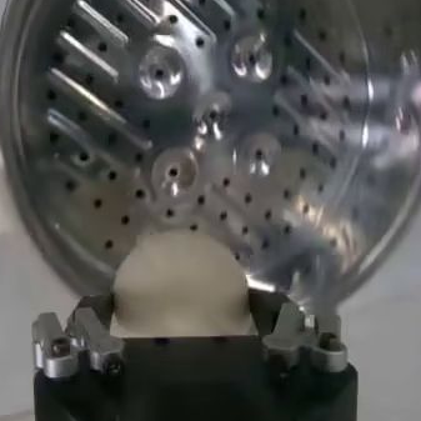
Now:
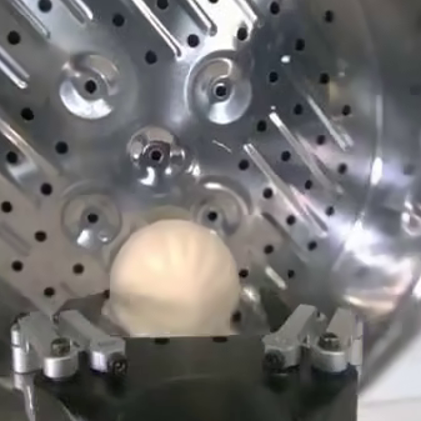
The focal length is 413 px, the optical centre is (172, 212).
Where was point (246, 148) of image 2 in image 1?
[275, 98]
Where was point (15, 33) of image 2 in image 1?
[103, 43]
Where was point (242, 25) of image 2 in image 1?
[259, 7]
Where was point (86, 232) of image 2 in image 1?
[171, 184]
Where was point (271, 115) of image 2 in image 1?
[289, 69]
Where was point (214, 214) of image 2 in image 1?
[259, 153]
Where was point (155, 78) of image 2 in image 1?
[204, 58]
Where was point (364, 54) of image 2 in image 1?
[348, 12]
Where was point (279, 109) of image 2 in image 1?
[294, 64]
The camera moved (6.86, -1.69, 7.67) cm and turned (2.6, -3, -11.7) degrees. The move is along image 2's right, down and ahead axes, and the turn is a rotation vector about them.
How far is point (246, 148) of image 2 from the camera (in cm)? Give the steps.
Match in image 1: (275, 98)
Lens distortion: small
With the camera's turn undone = (275, 98) rotated by (-2.6, 3, 11.7) degrees = (316, 142)
Parallax in x = 316 - 246 = 70 px
Pixels from centre = 316 - 172 = 144 px
Depth = (focal length * move right - pixels from centre * move ahead) / parallax = (413 * 6.86 - 144 * 7.67) / 70 = (2833.18 - 1104.48) / 70 = 1728.7 / 70 = 24.7 cm
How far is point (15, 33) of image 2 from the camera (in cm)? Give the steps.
Match in image 1: (103, 43)
Lens distortion: small
With the camera's turn undone = (103, 43) rotated by (-2.6, 3, 11.7) degrees = (159, 57)
Parallax in x = 159 - 15 = 144 px
Pixels from centre = 159 - 172 = -13 px
Depth = (focal length * move right - pixels from centre * move ahead) / parallax = (413 * 6.86 - (-13) * 7.67) / 144 = (2833.18 - (-99.71)) / 144 = 2932.89 / 144 = 20.4 cm
